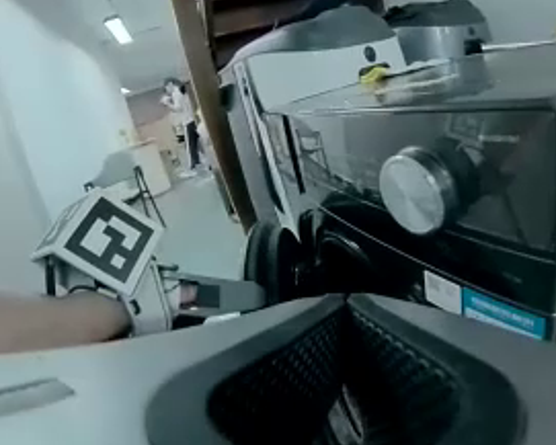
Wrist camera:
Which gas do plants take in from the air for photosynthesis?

Carbon dioxide

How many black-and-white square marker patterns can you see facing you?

One

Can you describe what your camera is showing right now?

A tilted view of a room shows a dark, glossy appliance with a round silver dial on the right, an arm beside a cube with a printed marker on the left, and a person standing in the background.

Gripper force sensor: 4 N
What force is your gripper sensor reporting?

4 N

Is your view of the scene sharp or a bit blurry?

It is a bit blurry, with soft detail throughout.

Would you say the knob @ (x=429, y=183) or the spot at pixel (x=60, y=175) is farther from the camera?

spot at pixel (x=60, y=175)

